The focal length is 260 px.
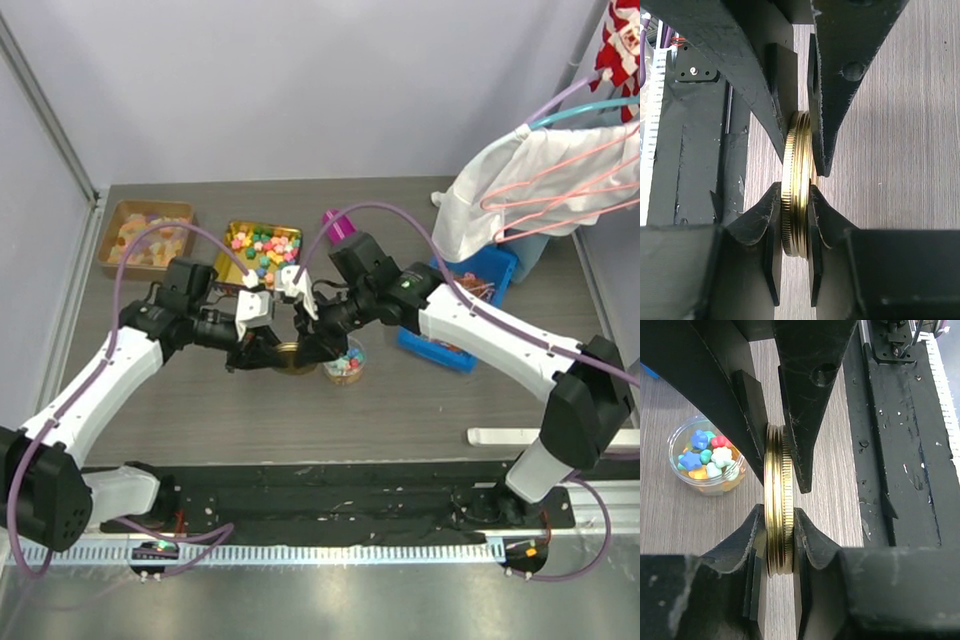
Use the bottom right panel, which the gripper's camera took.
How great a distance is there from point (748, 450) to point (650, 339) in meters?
0.06

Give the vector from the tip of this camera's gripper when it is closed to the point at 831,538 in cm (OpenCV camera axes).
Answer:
(5.1, 5.4, 17.9)

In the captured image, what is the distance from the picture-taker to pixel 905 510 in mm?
354

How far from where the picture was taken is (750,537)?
0.10 m

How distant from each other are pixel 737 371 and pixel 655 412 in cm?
31.9

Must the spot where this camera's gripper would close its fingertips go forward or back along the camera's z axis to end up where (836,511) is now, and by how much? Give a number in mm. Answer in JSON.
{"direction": "forward", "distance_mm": 191}

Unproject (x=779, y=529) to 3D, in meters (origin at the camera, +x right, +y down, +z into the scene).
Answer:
(-0.009, 0.021, 0.110)

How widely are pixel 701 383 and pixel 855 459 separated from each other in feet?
1.08

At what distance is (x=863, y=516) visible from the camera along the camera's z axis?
36.0cm

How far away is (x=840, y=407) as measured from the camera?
0.39 m

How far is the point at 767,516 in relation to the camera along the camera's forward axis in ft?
0.36

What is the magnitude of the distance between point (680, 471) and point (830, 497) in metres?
0.18

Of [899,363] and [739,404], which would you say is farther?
[899,363]

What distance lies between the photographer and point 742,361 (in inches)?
3.84

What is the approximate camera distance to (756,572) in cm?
7.5

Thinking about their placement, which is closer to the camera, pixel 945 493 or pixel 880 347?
pixel 945 493

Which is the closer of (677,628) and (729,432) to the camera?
(677,628)

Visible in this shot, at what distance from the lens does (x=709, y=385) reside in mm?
80

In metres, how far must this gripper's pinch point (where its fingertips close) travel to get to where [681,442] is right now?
0.20

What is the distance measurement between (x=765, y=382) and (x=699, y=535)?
236 millimetres

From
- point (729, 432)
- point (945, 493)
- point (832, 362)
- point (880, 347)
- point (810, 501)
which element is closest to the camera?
point (832, 362)

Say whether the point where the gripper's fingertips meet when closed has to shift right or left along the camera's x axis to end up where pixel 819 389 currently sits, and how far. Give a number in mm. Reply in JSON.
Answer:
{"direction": "right", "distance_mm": 18}

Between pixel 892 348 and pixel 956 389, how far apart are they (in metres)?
0.12

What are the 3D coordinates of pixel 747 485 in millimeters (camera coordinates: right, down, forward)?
(-67, 6, 334)

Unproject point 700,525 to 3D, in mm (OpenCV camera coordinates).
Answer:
(-120, 54, 309)

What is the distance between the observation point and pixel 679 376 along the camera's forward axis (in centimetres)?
7.4

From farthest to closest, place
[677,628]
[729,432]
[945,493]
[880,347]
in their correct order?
[880,347] → [945,493] → [729,432] → [677,628]
